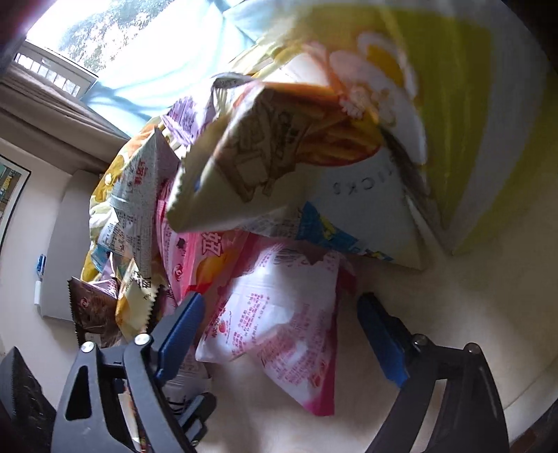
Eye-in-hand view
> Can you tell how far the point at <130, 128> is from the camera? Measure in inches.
~46.1 inches.
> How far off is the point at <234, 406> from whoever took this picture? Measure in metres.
~0.128 metres.
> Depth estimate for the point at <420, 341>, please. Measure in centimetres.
~6.2 centimetres.
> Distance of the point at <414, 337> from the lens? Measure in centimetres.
~6.6 centimetres.
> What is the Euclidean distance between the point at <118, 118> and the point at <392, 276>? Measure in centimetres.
~181.9 centimetres.
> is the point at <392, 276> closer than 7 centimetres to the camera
No.
